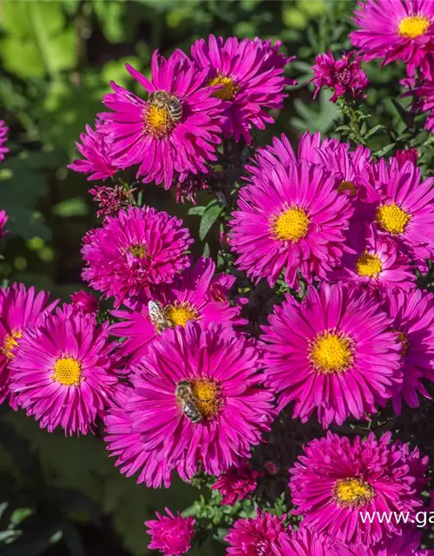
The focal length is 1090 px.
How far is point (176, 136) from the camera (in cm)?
32.3
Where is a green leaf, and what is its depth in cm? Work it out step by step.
Location: (209, 218)
Edge pixels: (200, 239), (216, 202)
Span in pixels = √((216 - 200)² + (239 - 202)²) = 40 px
Actual span ≈ 1.3 cm
Distance from the camera = focal length × actual span / span in pixels = 1090 × 1.3 / 40 = 35.4 cm
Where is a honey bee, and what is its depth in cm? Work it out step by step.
Location: (187, 401)
Edge pixels: (180, 380), (195, 423)
Span in pixels = √((195 - 180)² + (423 - 380)²) = 46 px
Actual span ≈ 1.2 cm
Distance from the camera = focal length × actual span / span in pixels = 1090 × 1.2 / 46 = 28.4 cm
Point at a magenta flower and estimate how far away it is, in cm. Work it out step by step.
Location: (189, 406)
Edge pixels: (121, 472), (253, 345)
Span in pixels = √((253 - 121)² + (472 - 345)²) = 183 px
Actual span ≈ 5.0 cm
Distance from the camera = focal length × actual span / span in pixels = 1090 × 5.0 / 183 = 29.8 cm
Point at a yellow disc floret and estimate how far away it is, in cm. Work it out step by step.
Location: (331, 353)
Edge pixels: (309, 350), (352, 355)
Span in pixels = √((352 - 309)² + (355 - 350)²) = 43 px
Actual span ≈ 1.2 cm
Distance from the camera = focal length × actual span / span in pixels = 1090 × 1.2 / 43 = 30.4 cm
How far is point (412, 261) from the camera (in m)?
0.318
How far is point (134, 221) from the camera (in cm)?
31.5
